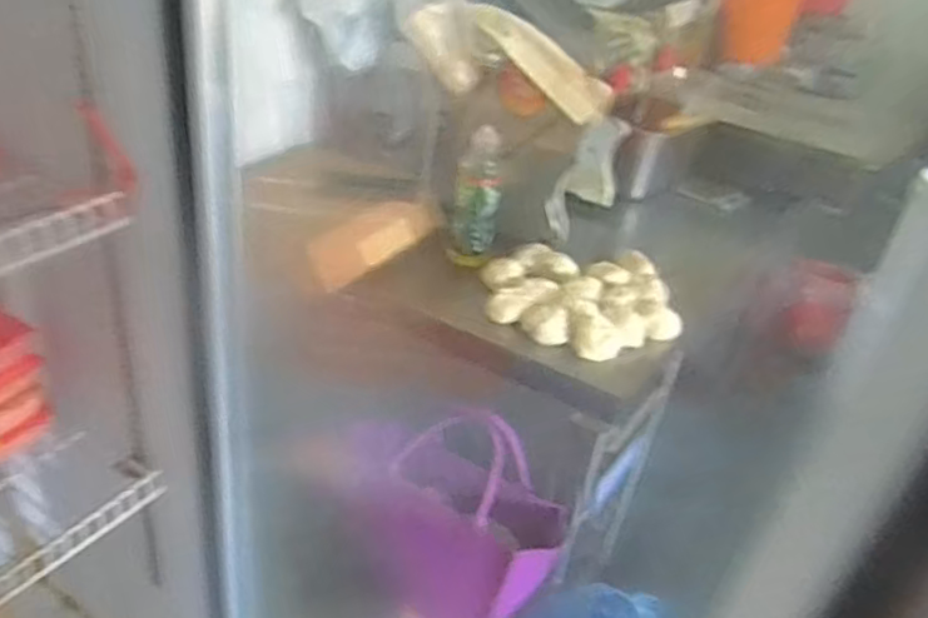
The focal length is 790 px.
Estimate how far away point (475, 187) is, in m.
1.282
